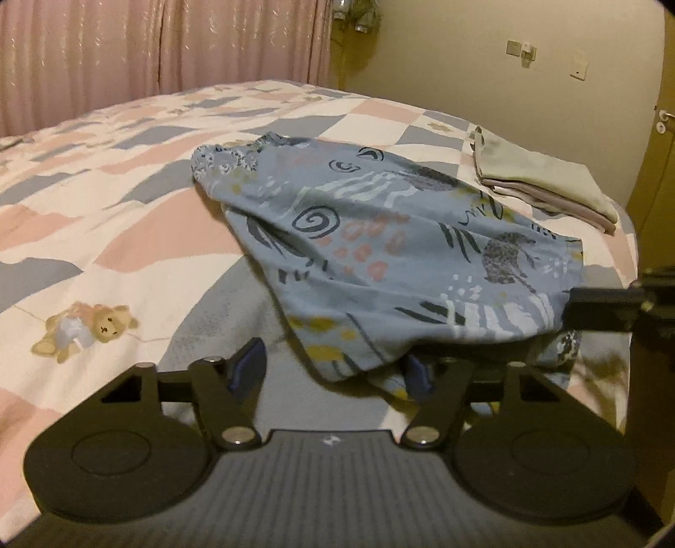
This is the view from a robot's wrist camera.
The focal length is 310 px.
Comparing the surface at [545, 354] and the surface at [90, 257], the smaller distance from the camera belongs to the surface at [545, 354].
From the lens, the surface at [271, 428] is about 0.115 metres away.
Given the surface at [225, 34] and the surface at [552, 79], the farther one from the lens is the surface at [225, 34].
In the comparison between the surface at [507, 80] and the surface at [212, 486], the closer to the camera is the surface at [212, 486].
